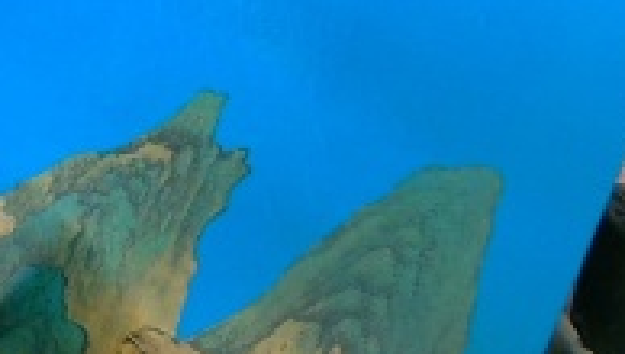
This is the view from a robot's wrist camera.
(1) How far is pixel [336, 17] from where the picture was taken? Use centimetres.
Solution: 10.3 centimetres
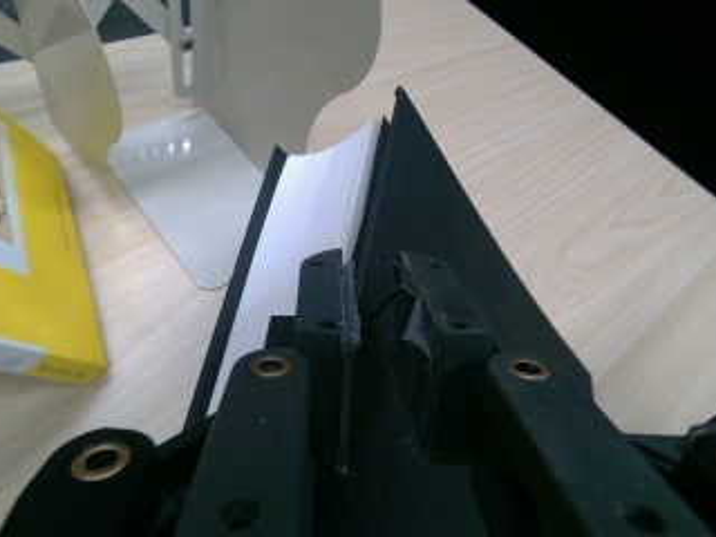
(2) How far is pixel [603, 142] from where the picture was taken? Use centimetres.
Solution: 47.2 centimetres
